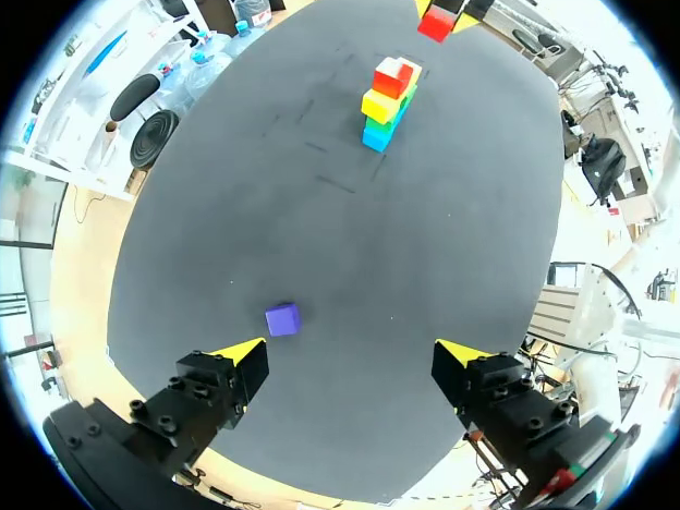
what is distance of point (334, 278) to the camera 0.269 m
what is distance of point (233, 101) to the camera 0.280 m
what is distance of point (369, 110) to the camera 0.205 m
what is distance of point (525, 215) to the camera 0.273 m
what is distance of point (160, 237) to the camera 0.269 m
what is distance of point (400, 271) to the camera 0.270 m
